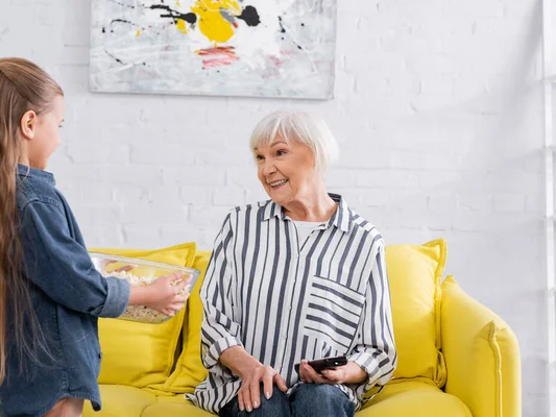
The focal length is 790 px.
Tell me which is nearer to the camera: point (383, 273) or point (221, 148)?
point (383, 273)

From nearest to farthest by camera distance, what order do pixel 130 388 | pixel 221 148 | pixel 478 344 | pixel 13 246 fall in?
1. pixel 13 246
2. pixel 478 344
3. pixel 130 388
4. pixel 221 148

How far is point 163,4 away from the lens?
9.96 ft

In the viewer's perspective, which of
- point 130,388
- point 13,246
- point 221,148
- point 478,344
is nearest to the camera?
point 13,246

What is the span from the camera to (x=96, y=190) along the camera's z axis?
3077mm

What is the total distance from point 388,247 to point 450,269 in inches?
24.4

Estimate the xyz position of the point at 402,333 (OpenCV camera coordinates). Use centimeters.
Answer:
(37, 37, 237)

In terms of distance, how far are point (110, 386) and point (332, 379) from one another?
76 cm

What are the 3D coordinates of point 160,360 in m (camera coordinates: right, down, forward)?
(-0.36, 0.47, 2.43)

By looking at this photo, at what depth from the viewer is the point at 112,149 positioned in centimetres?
308

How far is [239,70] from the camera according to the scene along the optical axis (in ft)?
9.97

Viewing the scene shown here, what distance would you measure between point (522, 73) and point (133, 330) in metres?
1.81

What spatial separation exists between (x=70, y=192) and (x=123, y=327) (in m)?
0.84

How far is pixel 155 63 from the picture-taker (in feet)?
9.97

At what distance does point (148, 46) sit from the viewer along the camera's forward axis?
3.04 meters

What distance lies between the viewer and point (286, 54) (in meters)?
3.04

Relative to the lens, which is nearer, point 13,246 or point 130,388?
point 13,246

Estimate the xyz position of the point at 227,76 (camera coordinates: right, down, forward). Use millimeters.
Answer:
(-193, -508, 3041)

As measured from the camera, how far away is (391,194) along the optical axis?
3.09m

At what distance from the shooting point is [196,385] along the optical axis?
2.37m

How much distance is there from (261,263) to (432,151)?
1.21 metres

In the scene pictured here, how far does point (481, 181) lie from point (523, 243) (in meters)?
0.29

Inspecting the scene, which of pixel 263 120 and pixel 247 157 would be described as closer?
pixel 263 120
